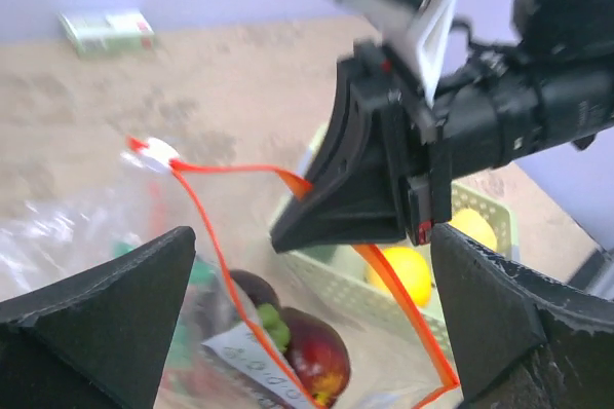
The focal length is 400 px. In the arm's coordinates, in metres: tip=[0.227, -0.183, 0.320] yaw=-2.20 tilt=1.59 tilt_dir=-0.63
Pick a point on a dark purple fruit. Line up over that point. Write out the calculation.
Dark purple fruit: pixel (257, 288)
Spot straight below the gripper: (253, 343)
Error right in the picture ~ 0.000 m
Error up in the picture ~ 0.041 m
Picture right, in the arm's axes = (cos(yaw), sin(yaw)) = (cos(-2.20), sin(-2.20)) = (-0.589, -0.808)
Picture up, in the arm's axes = (-sin(yaw), cos(yaw)) = (0.808, -0.589)
Move = error right * picture right + error up * picture up = 0.000 * (-0.589, -0.808) + 0.041 * (0.808, -0.589) = (0.033, -0.024) m
Target = tip + move = (0.227, -0.183) + (0.033, -0.024) = (0.260, -0.207) m
Length of the move = sqrt(0.033**2 + (-0.024)**2) = 0.041 m
Lined up already (within 0.02 m)? 0.041 >= 0.02, so no
